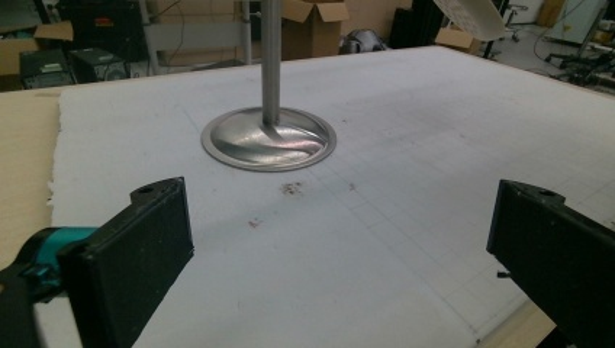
Prompt: Is it the case that the surface at column 380, row 15 lies farther from the camera than the surface at column 460, row 138?
Response: yes

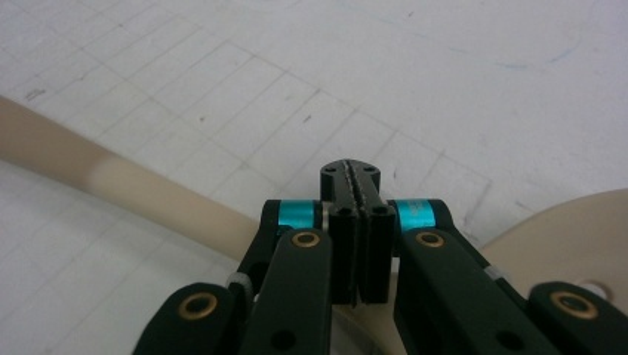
Prompt: Is it the case that the surface at column 375, row 258 lies farther from the camera than the surface at column 107, row 218?
Response: no

